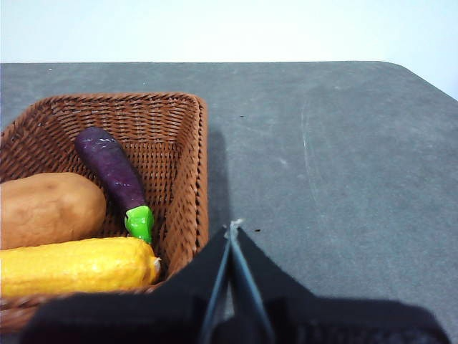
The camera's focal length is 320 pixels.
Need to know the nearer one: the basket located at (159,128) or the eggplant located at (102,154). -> eggplant
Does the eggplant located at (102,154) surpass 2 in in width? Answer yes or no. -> no
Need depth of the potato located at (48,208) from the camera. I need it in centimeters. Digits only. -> 22.0
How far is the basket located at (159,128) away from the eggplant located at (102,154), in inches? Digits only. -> 4.2
